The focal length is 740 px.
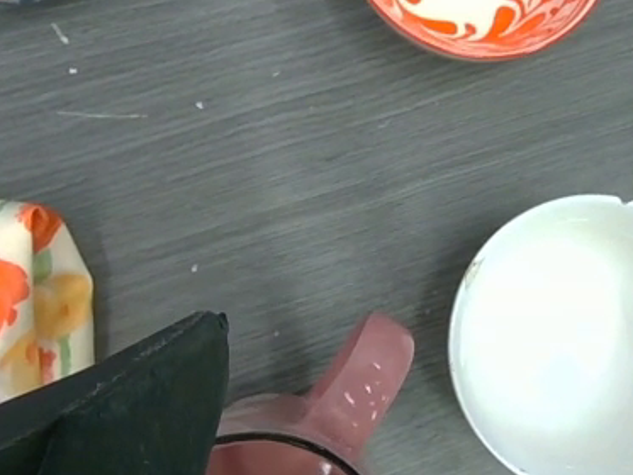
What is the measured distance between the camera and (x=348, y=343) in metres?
0.233

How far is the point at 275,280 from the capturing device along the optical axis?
333mm

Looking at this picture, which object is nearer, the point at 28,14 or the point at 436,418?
the point at 436,418

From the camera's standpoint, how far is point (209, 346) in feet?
0.469

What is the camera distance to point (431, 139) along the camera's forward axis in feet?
1.110

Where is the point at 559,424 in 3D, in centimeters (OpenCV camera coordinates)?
(10.7, 8.3, 30.9)

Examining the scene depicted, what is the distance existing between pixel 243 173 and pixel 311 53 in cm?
6.4

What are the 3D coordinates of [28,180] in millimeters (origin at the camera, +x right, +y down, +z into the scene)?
(-120, -24, 340)

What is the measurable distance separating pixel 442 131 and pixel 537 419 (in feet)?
0.455

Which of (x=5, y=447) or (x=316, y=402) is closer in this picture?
(x=5, y=447)

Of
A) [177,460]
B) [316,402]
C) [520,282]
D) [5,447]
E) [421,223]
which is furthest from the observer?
[421,223]

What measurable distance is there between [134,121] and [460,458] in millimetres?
208

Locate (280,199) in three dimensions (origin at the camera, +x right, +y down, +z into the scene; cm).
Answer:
(-1.4, -1.7, 33.7)

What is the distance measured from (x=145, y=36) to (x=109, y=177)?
6.5 cm

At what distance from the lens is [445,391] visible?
0.327m

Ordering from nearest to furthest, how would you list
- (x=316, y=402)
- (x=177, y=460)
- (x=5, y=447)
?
(x=5, y=447), (x=177, y=460), (x=316, y=402)

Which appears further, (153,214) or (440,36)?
(153,214)

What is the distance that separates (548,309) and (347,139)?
0.392 ft

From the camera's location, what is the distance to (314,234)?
335 mm

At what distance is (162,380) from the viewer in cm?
12.1

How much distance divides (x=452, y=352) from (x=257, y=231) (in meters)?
0.112

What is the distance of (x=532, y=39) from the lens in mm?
291

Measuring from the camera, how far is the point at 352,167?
33.8cm
